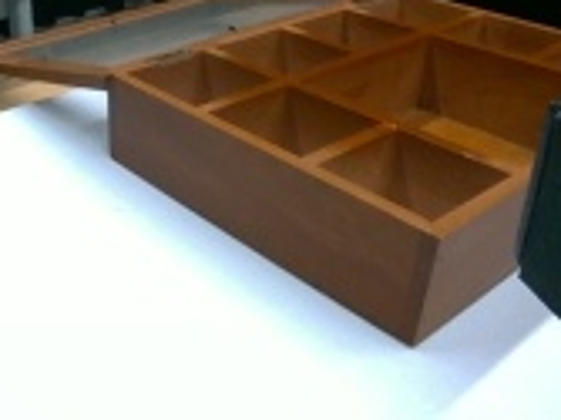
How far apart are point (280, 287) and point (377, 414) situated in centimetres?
7.3

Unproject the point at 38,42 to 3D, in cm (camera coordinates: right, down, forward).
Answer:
(-18.4, -12.8, 53.0)

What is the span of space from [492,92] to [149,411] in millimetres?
290

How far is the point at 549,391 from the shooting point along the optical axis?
28.1cm

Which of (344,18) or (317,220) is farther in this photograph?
(344,18)

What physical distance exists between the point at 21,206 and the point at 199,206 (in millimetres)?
90

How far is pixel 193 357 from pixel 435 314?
9.3 centimetres

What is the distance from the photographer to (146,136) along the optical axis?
14.43 inches

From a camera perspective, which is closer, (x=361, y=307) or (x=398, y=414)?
(x=398, y=414)

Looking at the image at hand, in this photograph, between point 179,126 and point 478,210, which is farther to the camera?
point 179,126

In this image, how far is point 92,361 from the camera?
0.266 metres

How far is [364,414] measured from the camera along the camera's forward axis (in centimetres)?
26.1

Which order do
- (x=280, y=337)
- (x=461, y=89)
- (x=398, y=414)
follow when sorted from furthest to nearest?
(x=461, y=89)
(x=280, y=337)
(x=398, y=414)

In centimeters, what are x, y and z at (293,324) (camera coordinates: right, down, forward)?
(0.4, 4.5, 29.7)

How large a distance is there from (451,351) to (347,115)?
4.70 inches

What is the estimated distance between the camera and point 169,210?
14.21 inches

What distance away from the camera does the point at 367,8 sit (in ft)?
1.672

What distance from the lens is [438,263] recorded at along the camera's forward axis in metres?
0.273

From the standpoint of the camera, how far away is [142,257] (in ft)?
1.064

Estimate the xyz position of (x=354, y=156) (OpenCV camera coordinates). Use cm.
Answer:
(3.0, -2.3, 32.2)

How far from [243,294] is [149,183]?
0.325 feet

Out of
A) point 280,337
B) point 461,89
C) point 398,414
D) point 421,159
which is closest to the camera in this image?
point 398,414

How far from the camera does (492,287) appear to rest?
0.329 metres
